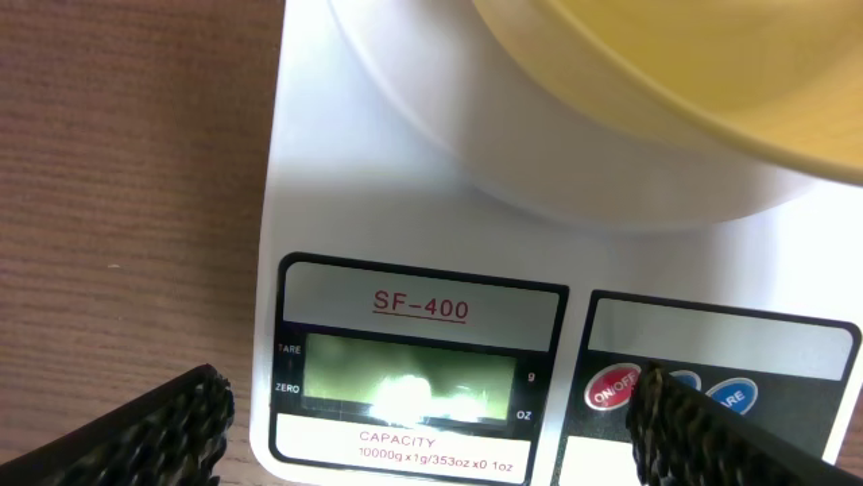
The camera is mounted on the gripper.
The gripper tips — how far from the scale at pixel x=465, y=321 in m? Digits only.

0.019

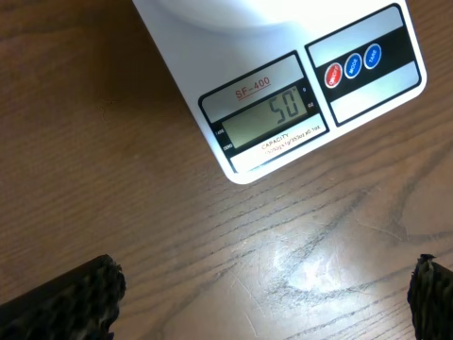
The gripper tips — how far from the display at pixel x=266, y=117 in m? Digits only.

0.116

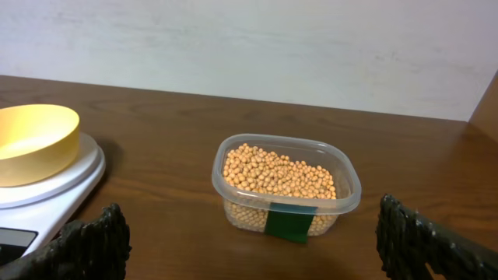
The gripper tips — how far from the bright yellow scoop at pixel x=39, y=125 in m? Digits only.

0.359

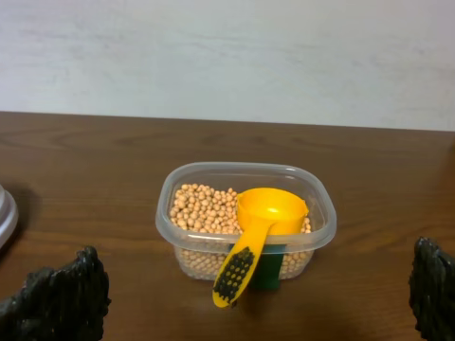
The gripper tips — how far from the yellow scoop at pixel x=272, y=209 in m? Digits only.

0.208

